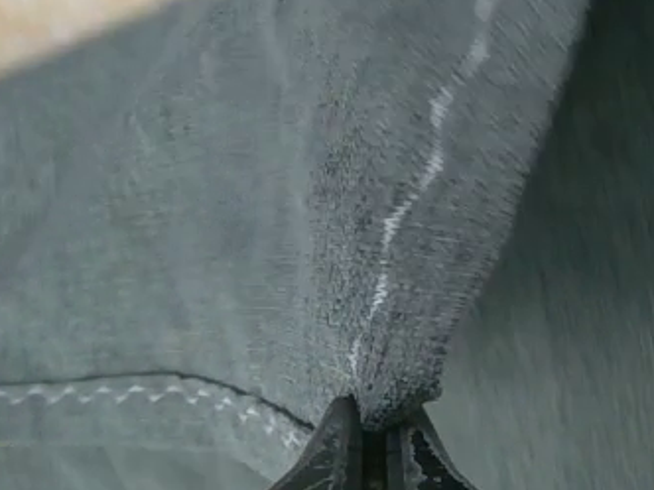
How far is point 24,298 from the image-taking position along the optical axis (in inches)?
12.95

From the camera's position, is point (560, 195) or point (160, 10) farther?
point (160, 10)

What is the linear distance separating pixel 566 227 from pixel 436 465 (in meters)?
0.142

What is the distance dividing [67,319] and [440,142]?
196 millimetres

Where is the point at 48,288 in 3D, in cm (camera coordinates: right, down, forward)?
(-10.1, 1.6, 32.1)

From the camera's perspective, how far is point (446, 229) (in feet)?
0.498

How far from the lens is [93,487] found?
0.440m

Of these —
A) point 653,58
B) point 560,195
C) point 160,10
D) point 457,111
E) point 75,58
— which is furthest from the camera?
point 75,58

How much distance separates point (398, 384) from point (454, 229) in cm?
3.2

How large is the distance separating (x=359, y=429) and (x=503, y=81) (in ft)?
0.253

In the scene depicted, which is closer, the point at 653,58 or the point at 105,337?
the point at 653,58

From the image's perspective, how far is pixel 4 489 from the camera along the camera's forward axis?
0.509 meters

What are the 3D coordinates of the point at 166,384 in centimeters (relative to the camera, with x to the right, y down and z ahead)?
(-5.2, 4.6, 28.1)

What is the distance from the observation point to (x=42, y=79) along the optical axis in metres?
0.378

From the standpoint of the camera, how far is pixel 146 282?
0.289m

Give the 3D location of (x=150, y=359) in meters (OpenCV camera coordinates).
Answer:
(-0.058, 0.038, 0.287)

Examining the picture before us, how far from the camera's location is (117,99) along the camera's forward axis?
33.4cm

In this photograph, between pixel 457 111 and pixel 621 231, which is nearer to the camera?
pixel 457 111

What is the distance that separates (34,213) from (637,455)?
9.45 inches

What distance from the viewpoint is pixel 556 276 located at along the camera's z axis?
0.238m

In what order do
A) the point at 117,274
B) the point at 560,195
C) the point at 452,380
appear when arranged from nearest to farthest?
the point at 560,195 < the point at 452,380 < the point at 117,274

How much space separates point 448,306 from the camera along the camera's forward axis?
0.480 feet

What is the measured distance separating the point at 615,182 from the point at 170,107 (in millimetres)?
155
